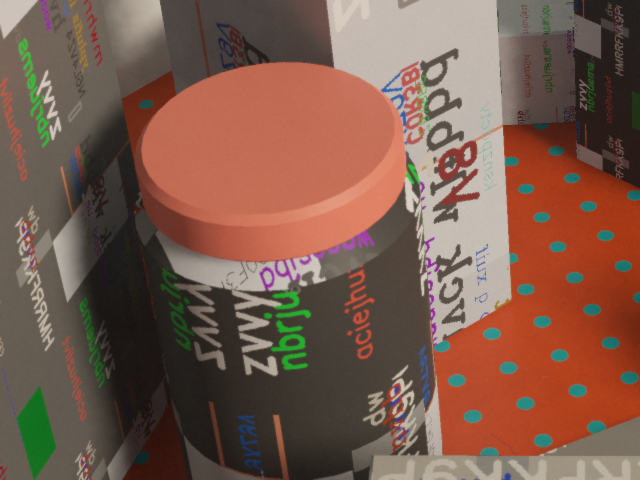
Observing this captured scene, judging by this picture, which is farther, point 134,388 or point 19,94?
point 134,388

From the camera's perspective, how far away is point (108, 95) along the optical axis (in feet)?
1.735

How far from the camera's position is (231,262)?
48.4 cm

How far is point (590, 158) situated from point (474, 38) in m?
0.130

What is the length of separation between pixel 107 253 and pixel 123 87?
0.642 ft

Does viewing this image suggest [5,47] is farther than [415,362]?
No

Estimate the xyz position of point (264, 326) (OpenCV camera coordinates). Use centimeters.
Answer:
(-1.4, 2.2, 48.9)

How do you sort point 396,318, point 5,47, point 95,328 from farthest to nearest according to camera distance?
1. point 95,328
2. point 396,318
3. point 5,47

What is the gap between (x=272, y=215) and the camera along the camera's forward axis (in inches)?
18.60

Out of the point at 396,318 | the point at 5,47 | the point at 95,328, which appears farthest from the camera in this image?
the point at 95,328

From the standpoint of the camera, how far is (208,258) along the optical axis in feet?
1.595

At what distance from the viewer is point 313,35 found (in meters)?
0.527

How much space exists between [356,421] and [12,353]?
0.091 meters

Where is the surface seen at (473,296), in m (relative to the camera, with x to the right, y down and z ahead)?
(0.048, 0.018, 0.608)

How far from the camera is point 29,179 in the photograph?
49.6 centimetres

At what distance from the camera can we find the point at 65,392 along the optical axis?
53.4 cm

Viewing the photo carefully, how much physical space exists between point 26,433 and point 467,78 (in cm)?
15.9

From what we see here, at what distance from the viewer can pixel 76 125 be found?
0.515 meters

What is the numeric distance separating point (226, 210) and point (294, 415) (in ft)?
0.211

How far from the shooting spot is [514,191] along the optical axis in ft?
2.183

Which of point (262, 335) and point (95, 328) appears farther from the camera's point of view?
point (95, 328)

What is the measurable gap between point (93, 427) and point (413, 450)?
0.299ft

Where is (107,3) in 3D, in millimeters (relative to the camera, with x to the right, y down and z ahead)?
(-76, -85, 706)
